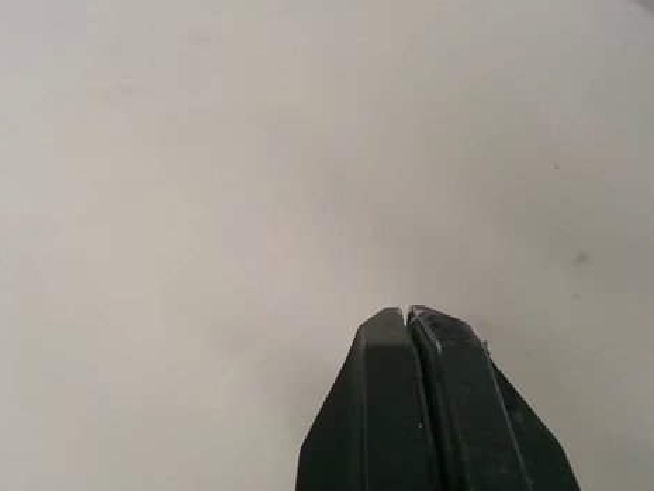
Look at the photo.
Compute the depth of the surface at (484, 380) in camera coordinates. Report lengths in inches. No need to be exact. That's 3 inches.
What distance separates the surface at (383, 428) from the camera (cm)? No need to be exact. About 6 centimetres from the camera.
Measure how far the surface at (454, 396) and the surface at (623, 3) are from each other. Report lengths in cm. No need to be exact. It's about 14 centimetres.
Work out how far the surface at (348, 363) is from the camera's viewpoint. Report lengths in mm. Depth: 77 millimetres.
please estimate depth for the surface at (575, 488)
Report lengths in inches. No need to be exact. The camera is 2 inches from the surface at (575, 488).
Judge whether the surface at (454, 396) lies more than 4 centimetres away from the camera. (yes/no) yes
